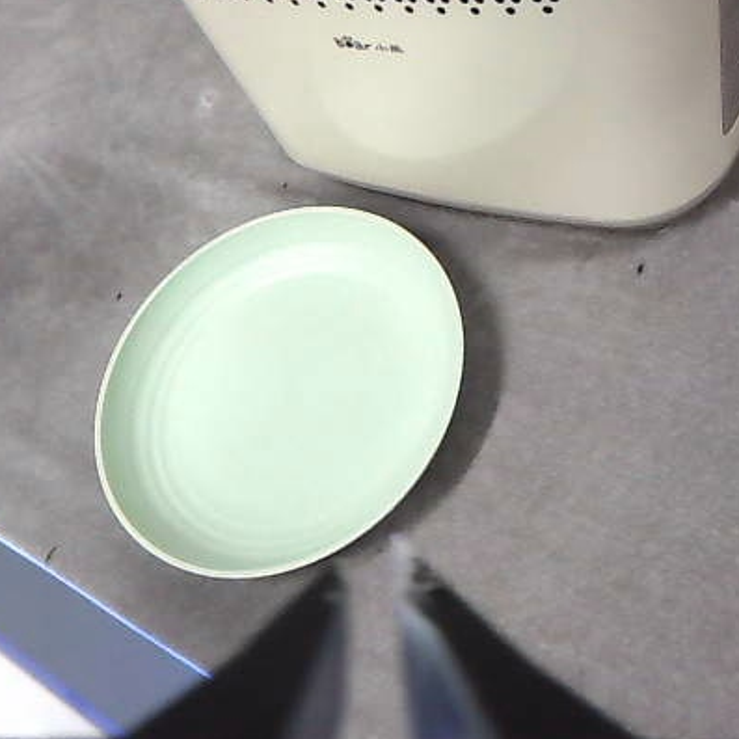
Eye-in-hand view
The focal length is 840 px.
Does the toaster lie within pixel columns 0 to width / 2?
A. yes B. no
B.

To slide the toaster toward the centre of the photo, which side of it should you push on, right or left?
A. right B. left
A.

